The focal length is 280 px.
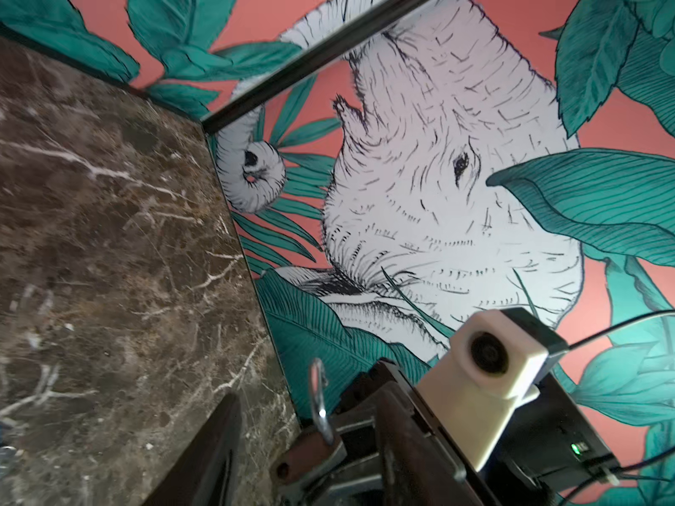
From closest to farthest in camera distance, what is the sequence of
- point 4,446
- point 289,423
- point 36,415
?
point 4,446
point 36,415
point 289,423

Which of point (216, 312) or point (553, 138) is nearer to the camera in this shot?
point (216, 312)

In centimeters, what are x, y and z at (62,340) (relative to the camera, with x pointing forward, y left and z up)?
(25.8, 27.9, -8.3)

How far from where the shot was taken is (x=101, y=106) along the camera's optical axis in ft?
1.225

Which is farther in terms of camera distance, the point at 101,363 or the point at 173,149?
the point at 173,149

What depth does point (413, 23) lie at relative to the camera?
56.8 centimetres

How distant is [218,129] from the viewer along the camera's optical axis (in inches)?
26.28

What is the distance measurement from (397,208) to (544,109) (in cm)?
28.9

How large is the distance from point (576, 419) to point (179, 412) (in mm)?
405

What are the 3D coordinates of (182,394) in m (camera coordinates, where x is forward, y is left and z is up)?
(0.373, 0.214, -0.181)

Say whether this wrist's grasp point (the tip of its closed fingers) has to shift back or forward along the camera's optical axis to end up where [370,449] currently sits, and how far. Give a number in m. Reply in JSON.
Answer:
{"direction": "forward", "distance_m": 0.048}

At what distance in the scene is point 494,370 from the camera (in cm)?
15.8

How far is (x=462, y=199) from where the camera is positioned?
0.580m

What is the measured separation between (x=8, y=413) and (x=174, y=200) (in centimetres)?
32.9

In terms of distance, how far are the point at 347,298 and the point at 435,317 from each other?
0.605 ft

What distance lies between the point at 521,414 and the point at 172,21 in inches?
24.05

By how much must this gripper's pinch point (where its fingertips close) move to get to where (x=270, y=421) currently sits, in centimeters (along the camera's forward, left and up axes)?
(44.0, 11.8, -24.8)

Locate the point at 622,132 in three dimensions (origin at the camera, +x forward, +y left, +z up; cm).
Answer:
(51.6, -45.7, 18.4)

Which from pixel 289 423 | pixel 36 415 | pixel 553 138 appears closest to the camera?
pixel 36 415

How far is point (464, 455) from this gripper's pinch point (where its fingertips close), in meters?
0.137

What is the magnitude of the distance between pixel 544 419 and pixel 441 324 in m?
0.410

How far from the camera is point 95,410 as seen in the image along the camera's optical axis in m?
0.270

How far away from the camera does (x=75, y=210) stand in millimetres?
301

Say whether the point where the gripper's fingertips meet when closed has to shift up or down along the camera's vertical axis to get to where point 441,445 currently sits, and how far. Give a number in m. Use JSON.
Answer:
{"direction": "down", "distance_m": 0.049}

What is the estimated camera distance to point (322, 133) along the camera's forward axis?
2.056ft

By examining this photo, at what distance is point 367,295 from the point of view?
0.642 m

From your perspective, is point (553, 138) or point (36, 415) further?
point (553, 138)
